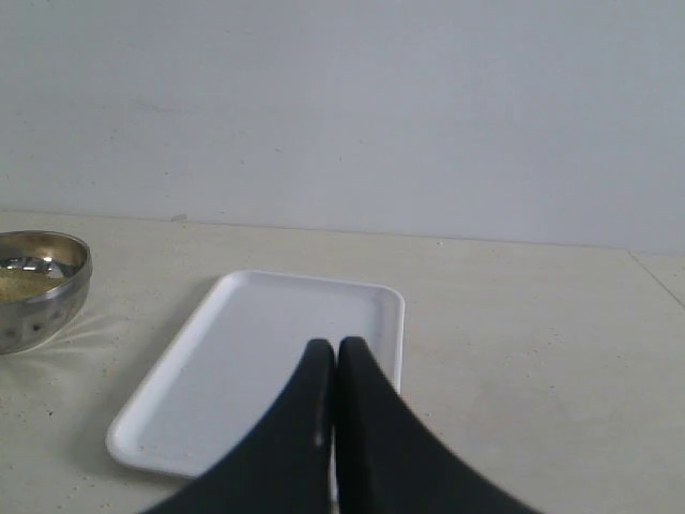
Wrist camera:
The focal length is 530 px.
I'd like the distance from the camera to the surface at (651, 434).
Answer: Approximately 40.4 centimetres.
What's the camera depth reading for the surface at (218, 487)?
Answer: Looks like 6.4 centimetres.
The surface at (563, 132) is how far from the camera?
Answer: 62.9 centimetres from the camera.
